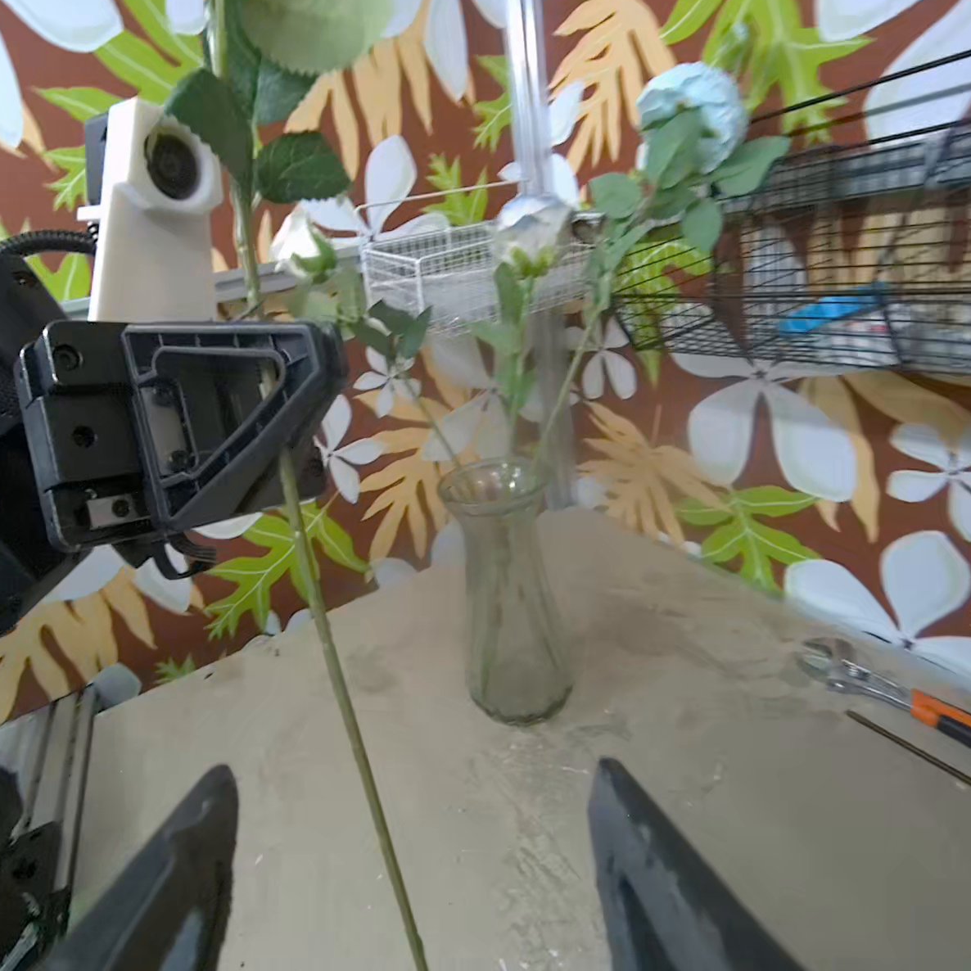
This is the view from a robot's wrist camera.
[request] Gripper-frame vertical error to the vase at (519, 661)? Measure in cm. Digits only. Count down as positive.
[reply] 26.6
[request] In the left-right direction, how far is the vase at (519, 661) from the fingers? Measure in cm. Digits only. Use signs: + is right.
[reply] 9.5
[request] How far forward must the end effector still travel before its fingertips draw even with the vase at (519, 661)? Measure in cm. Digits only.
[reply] 30.9
